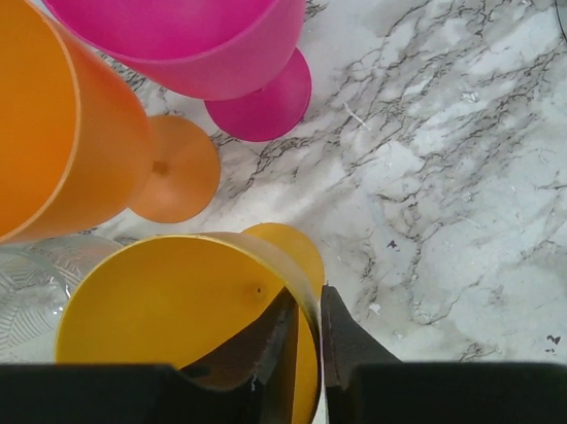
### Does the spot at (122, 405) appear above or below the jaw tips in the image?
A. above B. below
B.

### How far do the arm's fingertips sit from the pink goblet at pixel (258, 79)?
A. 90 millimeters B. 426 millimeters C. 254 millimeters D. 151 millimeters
A.

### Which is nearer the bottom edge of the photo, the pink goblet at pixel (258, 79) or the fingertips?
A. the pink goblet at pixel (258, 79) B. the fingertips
B.

